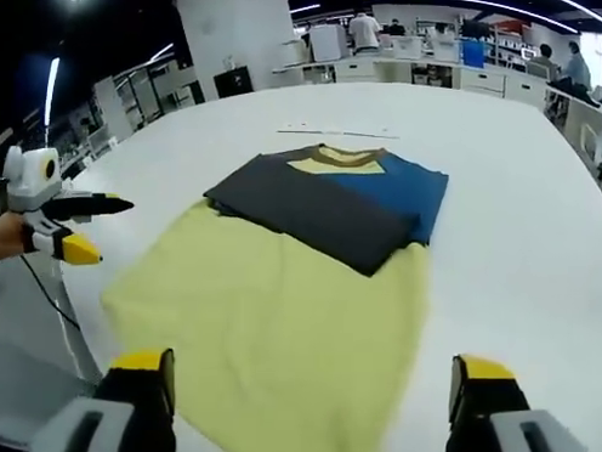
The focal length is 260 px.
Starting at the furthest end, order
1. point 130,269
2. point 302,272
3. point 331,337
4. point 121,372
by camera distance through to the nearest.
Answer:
point 130,269
point 302,272
point 331,337
point 121,372

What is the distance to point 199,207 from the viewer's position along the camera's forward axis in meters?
0.372

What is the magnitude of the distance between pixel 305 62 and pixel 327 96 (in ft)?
6.798

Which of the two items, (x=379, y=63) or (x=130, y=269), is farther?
(x=379, y=63)

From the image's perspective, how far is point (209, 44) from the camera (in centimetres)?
254.4

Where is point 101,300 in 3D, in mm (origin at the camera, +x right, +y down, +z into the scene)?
(-285, 103, 271)

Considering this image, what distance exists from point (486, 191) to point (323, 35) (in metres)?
2.513

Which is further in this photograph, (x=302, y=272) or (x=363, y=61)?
(x=363, y=61)

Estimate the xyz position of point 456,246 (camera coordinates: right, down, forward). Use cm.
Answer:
(15.5, 1.9, 22.1)

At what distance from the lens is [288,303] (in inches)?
8.61

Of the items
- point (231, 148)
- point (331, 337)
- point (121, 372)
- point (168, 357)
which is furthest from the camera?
point (231, 148)

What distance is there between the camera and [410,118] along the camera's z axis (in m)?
0.514

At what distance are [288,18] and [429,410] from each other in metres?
3.959

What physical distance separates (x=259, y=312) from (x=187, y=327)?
77mm

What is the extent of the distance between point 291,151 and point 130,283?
0.356 m

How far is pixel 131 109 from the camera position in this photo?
4637 mm

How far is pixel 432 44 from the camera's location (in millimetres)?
1585

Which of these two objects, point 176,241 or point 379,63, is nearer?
point 176,241

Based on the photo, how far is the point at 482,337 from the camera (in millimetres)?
150

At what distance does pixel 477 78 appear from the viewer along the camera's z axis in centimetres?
145.3

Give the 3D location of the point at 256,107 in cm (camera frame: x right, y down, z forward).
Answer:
(-16.3, -43.5, 85.9)

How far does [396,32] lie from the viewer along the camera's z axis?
4.183 metres

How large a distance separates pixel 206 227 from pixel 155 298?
0.383 feet
